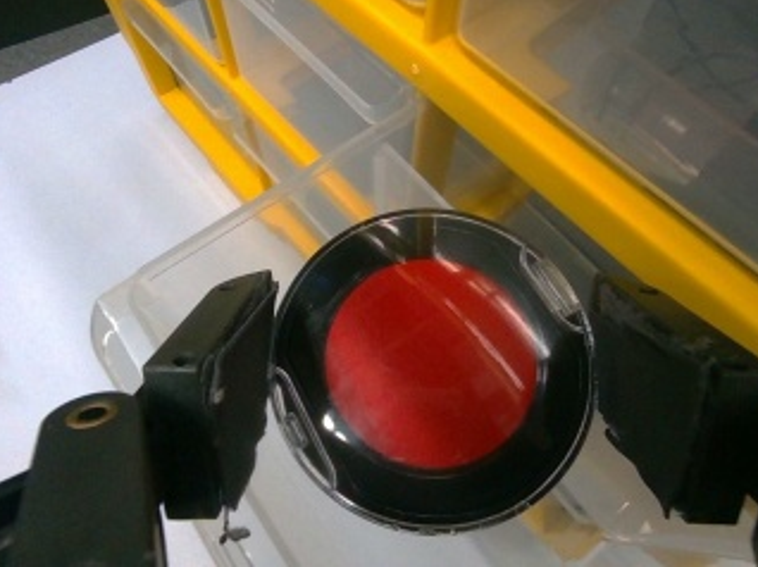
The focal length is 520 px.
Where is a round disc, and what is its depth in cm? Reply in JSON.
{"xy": [430, 365], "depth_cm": 8.2}
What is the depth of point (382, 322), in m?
0.084
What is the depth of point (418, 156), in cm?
14.3
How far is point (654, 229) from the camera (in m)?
0.096
